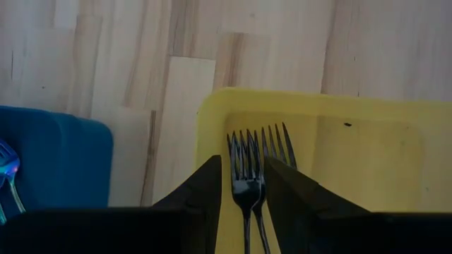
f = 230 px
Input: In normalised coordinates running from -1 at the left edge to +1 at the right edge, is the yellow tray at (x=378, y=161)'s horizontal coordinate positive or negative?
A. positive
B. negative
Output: A
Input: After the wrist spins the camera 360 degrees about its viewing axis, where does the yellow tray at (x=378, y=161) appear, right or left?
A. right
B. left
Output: A
